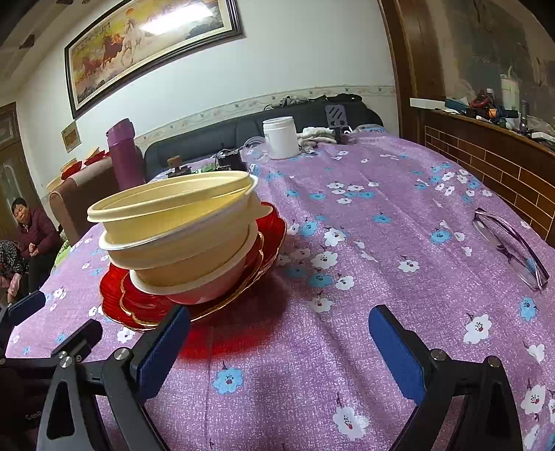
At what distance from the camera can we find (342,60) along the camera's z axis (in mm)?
1435

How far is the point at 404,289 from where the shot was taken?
0.561 feet

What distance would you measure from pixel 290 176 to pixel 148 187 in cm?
29.7

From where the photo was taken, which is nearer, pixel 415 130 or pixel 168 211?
pixel 168 211

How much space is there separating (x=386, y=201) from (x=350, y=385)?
0.872ft

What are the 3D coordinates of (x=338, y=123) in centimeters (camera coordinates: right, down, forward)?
(18.2, -30.9, 61.5)

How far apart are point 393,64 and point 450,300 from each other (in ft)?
6.00

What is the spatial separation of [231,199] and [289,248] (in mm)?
125

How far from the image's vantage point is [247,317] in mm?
180

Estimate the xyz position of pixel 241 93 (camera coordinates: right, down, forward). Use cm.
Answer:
(-29.0, -106.8, 159.5)

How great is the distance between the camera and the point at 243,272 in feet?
0.61

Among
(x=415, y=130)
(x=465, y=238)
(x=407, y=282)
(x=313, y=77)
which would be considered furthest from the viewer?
(x=313, y=77)

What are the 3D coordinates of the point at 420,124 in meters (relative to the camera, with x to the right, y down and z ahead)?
(0.943, -0.691, 1.188)

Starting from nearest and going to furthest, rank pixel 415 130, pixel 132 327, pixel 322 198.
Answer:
pixel 132 327 < pixel 322 198 < pixel 415 130

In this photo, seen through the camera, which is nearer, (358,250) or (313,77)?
(358,250)

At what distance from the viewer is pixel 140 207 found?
12.1 cm

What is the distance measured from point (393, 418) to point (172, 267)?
0.574 ft

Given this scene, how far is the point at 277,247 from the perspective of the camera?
0.633 feet

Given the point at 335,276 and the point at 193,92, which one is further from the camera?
the point at 193,92

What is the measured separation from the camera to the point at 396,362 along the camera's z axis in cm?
7.0

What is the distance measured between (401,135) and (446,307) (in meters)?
1.74

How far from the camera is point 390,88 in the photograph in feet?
4.96

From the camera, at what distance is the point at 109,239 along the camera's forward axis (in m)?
0.14
